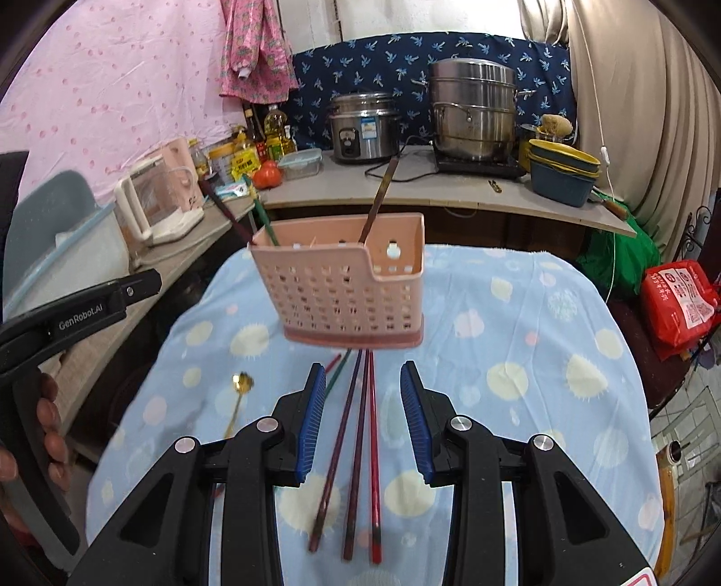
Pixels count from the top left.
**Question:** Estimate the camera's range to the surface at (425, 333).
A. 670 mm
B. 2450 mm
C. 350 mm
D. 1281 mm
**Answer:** C. 350 mm

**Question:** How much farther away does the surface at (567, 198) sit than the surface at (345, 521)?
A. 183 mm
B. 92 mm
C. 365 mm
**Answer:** C. 365 mm

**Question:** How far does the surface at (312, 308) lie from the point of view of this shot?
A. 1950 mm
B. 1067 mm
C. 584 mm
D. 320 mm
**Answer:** D. 320 mm

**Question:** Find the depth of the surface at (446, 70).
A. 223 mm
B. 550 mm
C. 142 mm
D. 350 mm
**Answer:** B. 550 mm

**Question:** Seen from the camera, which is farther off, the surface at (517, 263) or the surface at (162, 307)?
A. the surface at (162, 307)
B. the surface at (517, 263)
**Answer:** A. the surface at (162, 307)

